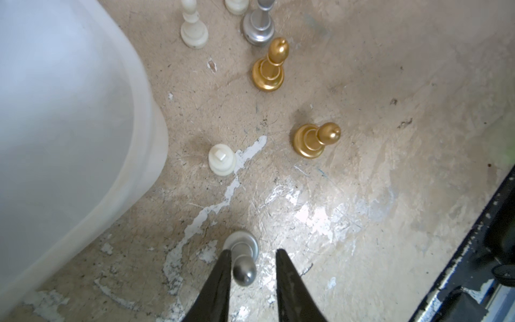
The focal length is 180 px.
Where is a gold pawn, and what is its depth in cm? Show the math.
Position in the image: (267, 68)
Edge pixels: (264, 91), (274, 38)
Span in pixels = sqrt((274 - 264)**2 + (91 - 38)**2) = 54 px
Actual span ~ 3.5 cm
Distance = focal length * actual span / span in pixels = 180 * 3.5 / 54 = 11.7 cm
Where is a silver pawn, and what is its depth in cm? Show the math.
Position in the image: (258, 22)
Edge pixels: (242, 23), (273, 23)
Span in pixels = 273 - 242 = 31 px
Actual span ~ 2.4 cm
Distance = focal length * actual span / span in pixels = 180 * 2.4 / 31 = 13.9 cm
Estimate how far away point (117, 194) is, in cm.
6.2
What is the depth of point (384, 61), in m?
0.166
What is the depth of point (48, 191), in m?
0.112
